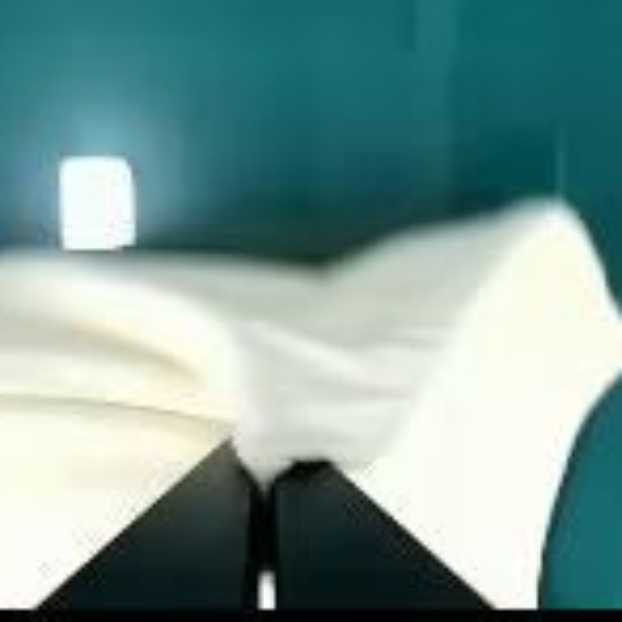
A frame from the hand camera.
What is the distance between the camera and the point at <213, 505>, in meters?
0.131 m

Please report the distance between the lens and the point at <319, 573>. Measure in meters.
0.115 m

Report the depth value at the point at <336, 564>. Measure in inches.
4.5 in

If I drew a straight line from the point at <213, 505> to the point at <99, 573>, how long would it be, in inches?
1.0 in

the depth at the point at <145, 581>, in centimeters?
10.7 cm

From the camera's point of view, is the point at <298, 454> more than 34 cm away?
no

